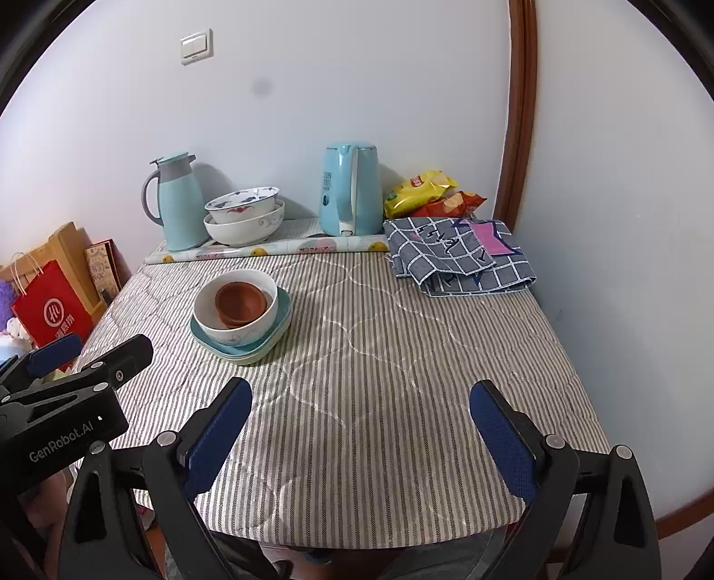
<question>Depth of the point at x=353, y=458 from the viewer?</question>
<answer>26.1 cm.</answer>
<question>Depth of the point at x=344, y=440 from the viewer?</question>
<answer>27.8 cm.</answer>
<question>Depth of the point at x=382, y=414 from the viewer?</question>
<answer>30.3 cm.</answer>
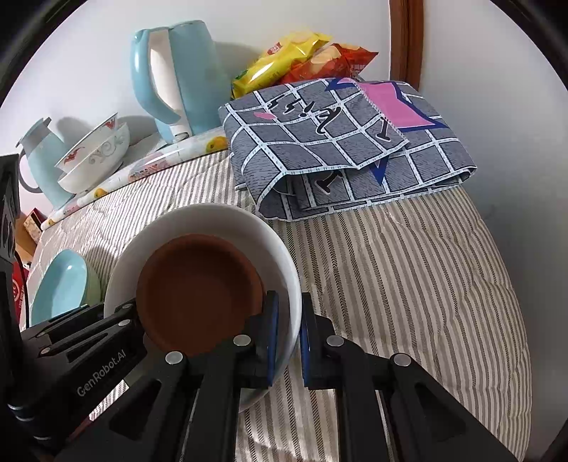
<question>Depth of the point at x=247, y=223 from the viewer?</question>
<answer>12.3 cm.</answer>
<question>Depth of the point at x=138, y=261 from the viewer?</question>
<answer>12.2 cm.</answer>
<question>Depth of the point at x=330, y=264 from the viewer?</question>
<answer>17.5 cm.</answer>
